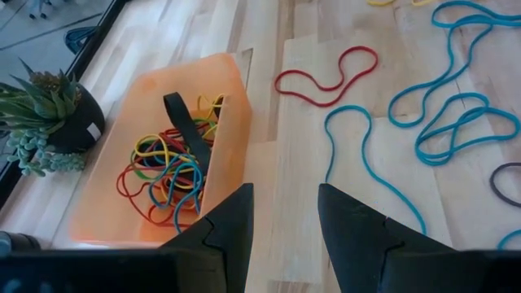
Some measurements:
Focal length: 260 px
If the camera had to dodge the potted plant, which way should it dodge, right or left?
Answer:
right
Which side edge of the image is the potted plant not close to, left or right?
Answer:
right
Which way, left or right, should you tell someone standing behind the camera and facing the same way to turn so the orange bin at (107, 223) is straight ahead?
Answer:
left
